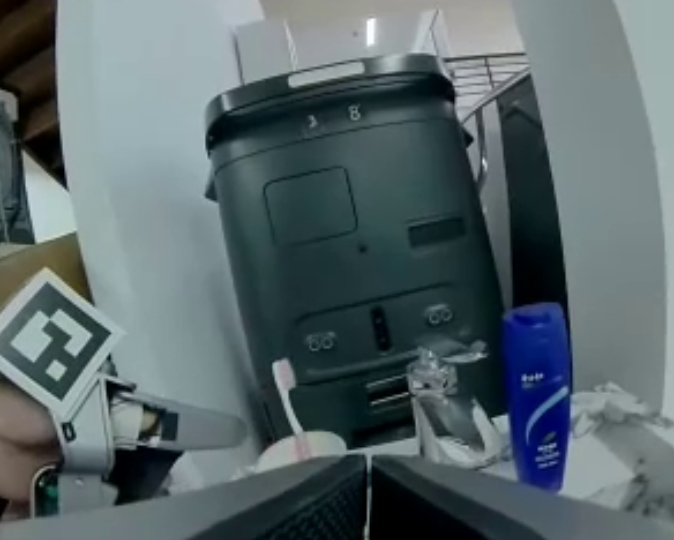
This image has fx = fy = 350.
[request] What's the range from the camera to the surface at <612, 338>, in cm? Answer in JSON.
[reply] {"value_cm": 43}
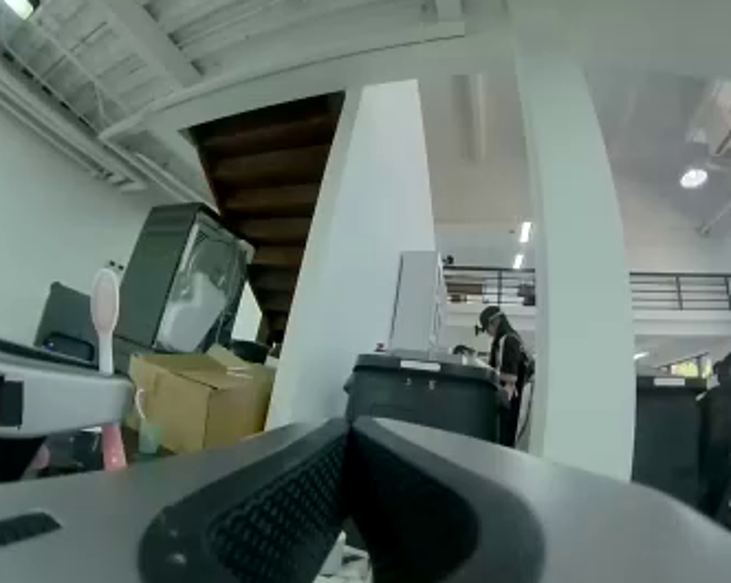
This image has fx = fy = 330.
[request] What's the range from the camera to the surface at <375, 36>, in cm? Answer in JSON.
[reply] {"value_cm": 125}
